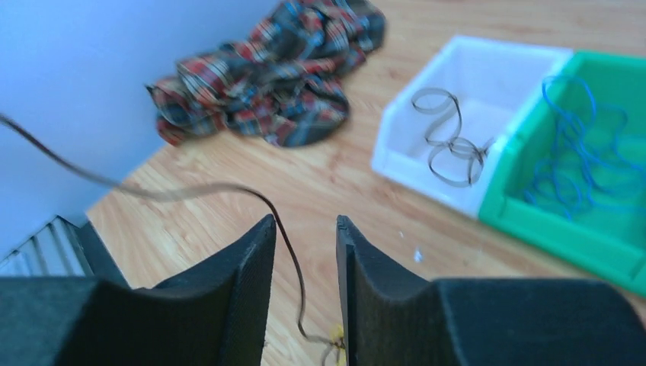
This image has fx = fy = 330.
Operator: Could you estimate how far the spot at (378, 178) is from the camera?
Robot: 15.2 in, roughly.
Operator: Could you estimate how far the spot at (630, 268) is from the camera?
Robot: 8.7 in, roughly.
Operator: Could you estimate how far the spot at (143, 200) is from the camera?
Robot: 19.9 in, roughly.
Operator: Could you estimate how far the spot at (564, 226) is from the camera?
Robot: 9.6 in, roughly.
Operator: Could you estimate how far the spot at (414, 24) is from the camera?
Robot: 22.5 in, roughly.
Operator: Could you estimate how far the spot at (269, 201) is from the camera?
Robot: 16.5 in, roughly.
